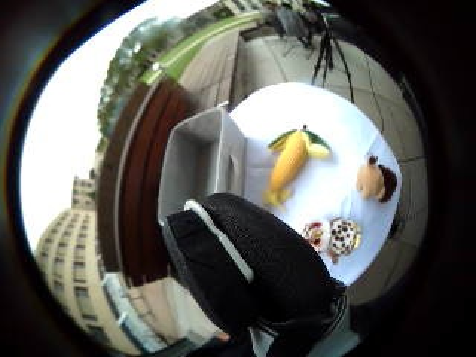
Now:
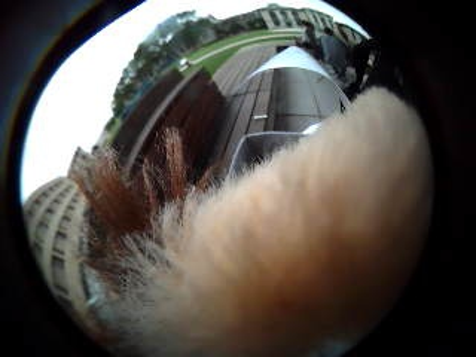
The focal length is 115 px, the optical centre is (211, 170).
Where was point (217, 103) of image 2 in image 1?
[185, 102]
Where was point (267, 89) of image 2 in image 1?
[227, 77]
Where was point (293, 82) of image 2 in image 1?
[260, 61]
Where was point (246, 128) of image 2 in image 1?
hidden
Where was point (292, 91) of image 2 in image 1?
[258, 70]
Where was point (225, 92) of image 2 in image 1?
[192, 90]
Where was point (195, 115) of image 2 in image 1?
[166, 118]
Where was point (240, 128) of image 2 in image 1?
hidden
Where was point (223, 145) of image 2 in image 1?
hidden
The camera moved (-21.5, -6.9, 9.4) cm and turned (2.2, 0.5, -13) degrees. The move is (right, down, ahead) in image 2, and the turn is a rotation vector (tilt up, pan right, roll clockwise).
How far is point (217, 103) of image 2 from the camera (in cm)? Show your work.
Same point in image 1: (185, 102)
Lens distortion: too large to triangulate
Depth by eye ≈ 132.5 cm
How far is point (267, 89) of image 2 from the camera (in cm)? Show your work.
Same point in image 1: (227, 77)
Lens distortion: too large to triangulate
Depth by eye ≈ 111.9 cm
